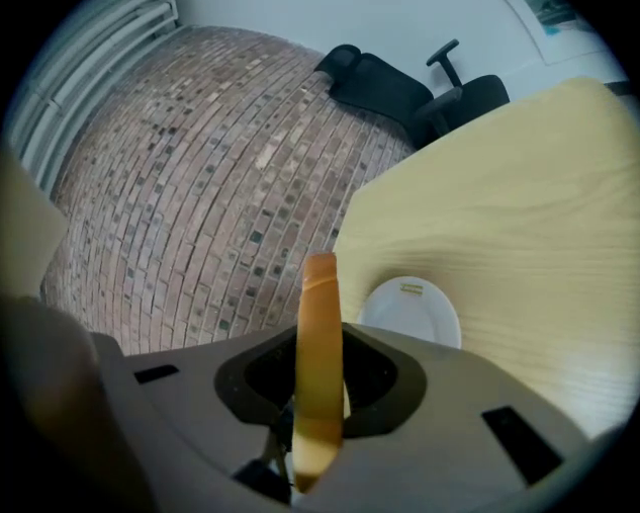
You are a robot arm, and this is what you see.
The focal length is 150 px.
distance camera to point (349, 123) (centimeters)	66
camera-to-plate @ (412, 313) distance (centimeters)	16
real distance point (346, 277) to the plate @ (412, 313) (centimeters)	19
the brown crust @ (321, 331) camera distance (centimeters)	8
